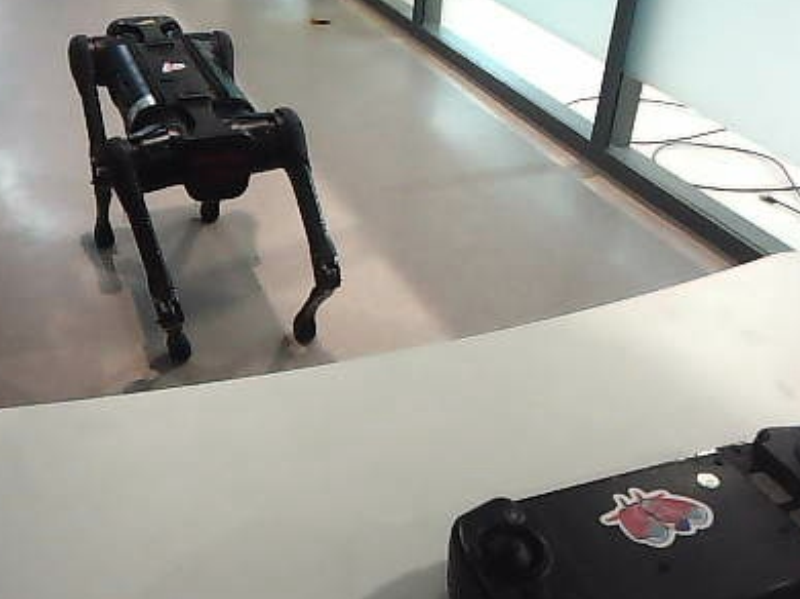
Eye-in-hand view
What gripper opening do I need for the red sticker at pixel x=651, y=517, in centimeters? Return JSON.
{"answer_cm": 3.8}

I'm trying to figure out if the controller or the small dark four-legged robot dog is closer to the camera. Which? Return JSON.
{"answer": "controller"}

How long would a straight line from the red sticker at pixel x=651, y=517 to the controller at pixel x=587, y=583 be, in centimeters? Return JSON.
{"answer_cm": 5.9}

